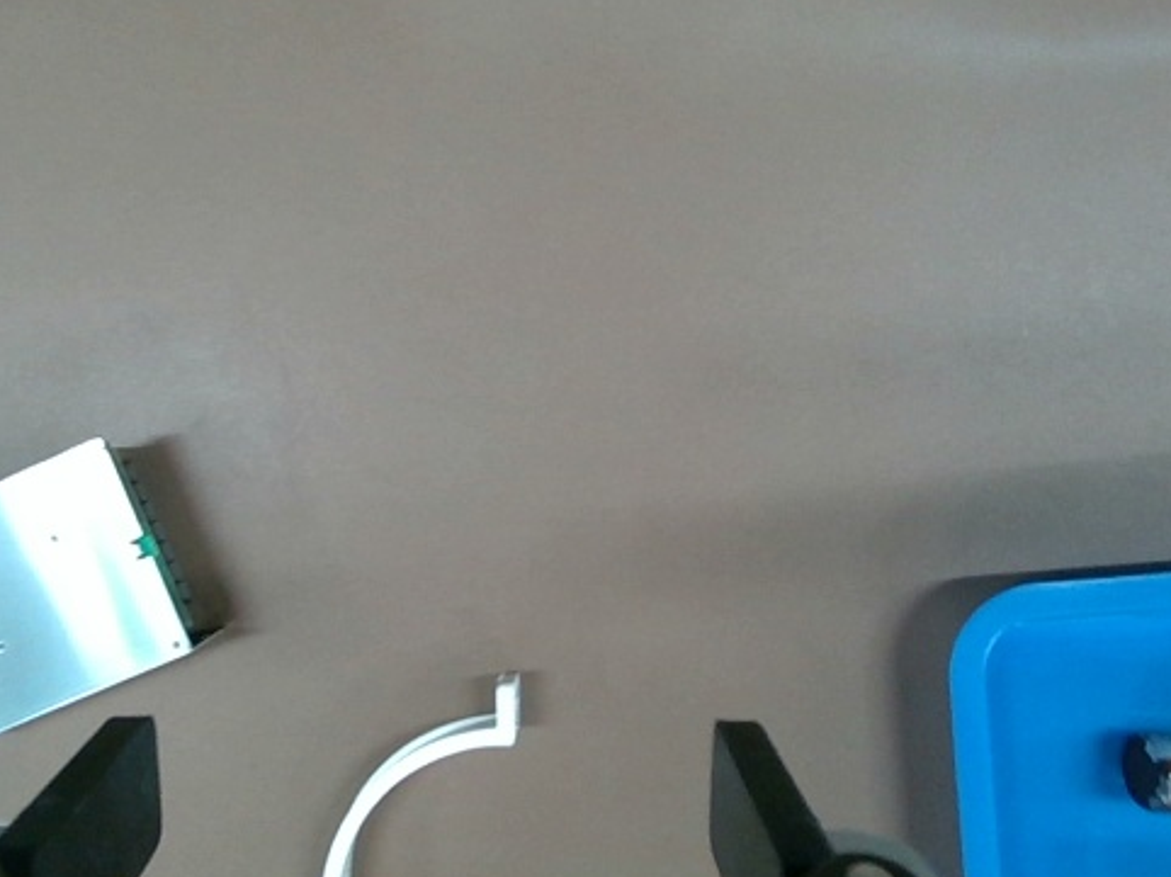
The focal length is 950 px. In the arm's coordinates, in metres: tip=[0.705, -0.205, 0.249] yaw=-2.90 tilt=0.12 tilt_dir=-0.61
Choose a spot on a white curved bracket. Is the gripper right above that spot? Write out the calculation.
White curved bracket: at (494, 732)
Where the gripper would land: (517, 555)
Gap right in the picture ~ -0.010 m
Gap up in the picture ~ -0.071 m
Picture right, in the arm's axes = (cos(yaw), sin(yaw)) = (cos(-2.90), sin(-2.90)) = (-0.971, -0.239)
Picture up, in the arm's axes = (-sin(yaw), cos(yaw)) = (0.239, -0.971)
Move = gap right * picture right + gap up * picture up = -0.010 * (-0.971, -0.239) + (-0.071) * (0.239, -0.971) = (-0.007, 0.071) m
Goal = tip + move = (0.705, -0.205) + (-0.007, 0.071) = (0.698, -0.134) m
Length of the move = sqrt((-0.007)**2 + 0.071**2) = 0.071 m
Lined up (within 0.02 m)? 0.071 >= 0.02, so no
